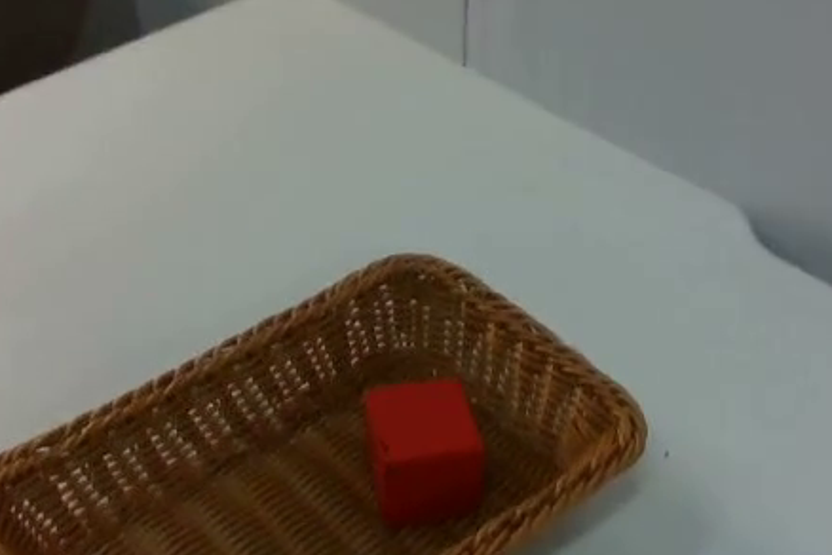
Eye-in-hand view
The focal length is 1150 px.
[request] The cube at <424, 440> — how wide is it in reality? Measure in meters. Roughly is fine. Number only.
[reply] 0.05
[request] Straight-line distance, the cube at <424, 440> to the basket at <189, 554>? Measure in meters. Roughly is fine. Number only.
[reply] 0.13
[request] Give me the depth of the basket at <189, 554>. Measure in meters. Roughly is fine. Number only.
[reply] 0.57
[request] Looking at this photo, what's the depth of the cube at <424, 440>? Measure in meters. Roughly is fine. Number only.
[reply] 0.55
